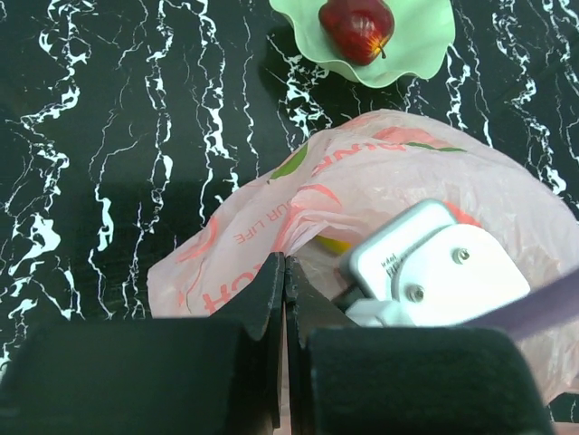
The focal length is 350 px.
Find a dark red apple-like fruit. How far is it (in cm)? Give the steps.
Position in the image: (358, 26)
Edge pixels: (327, 33), (393, 33)
Size in pixels = 393 − 327 = 66 px
True size ≈ 7.6 cm
Distance from the camera = focal length × true size / size in pixels = 350 × 7.6 / 66 = 40.3 cm
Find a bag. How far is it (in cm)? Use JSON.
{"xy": [360, 171], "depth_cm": 16.0}
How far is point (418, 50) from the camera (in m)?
0.435
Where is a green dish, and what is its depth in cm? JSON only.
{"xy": [425, 31], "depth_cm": 44.0}
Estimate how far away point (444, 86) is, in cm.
47.7
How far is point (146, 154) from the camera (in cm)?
36.4
